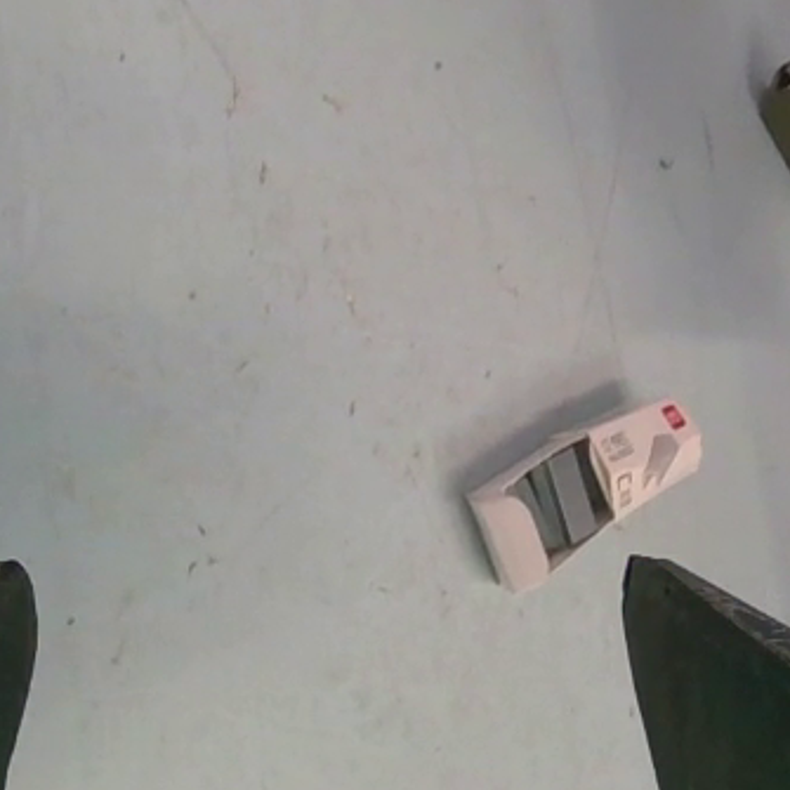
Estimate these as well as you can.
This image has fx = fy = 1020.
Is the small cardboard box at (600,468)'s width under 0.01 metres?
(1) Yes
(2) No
(2) No
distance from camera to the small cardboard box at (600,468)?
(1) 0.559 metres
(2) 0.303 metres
(2) 0.303 metres
